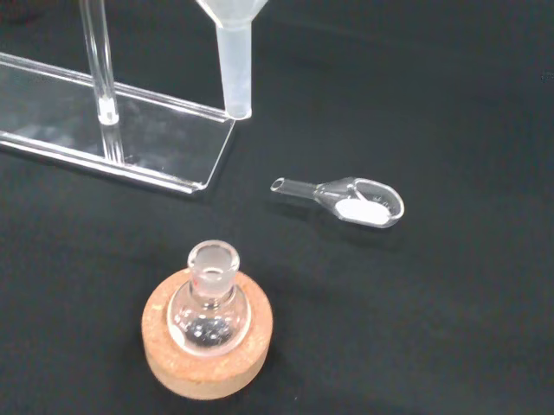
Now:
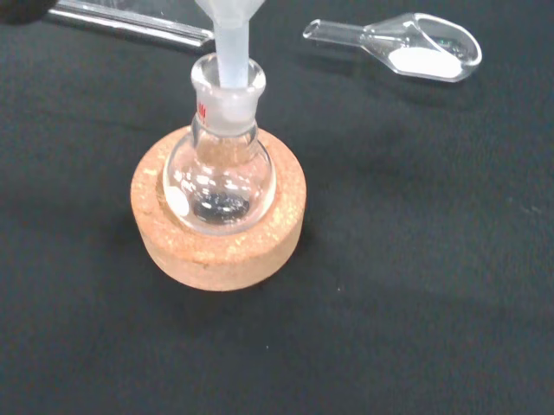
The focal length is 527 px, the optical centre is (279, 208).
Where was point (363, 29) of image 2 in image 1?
[316, 187]
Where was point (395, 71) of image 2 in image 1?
[340, 218]
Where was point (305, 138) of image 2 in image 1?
[272, 272]
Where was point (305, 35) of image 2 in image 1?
[272, 188]
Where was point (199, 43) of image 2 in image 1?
[190, 191]
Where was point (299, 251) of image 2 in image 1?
[266, 366]
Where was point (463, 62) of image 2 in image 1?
[390, 215]
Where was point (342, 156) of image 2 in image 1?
[300, 286]
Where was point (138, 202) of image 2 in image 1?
[148, 332]
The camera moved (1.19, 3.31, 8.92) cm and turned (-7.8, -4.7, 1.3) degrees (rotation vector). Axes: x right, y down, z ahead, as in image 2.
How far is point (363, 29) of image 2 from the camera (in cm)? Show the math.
Same point in image 1: (316, 187)
Lens distortion: small
Without the rotation = (316, 187) rotated by (7.8, 4.7, -1.3) degrees = (359, 112)
Parallax in y = 112 - 29 = 83 px
Pixels from centre = 112 - 208 = -96 px
Depth = (focal length * move down - pixels from centre * move ahead) / parallax = (527 * 3.31 - (-96) * 8.92) / 83 = (1744.37 - (-856.32)) / 83 = 2600.69 / 83 = 31.3 cm
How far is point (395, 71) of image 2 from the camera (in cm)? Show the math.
Same point in image 1: (340, 218)
Lens distortion: small
Without the rotation = (340, 218) rotated by (7.8, 4.7, -1.3) degrees = (384, 144)
Parallax in y = 144 - 71 = 73 px
Pixels from centre = 144 - 208 = -64 px
Depth = (focal length * move down - pixels from centre * move ahead) / parallax = (527 * 3.31 - (-64) * 8.92) / 73 = (1744.37 - (-570.88)) / 73 = 2315.25 / 73 = 31.7 cm
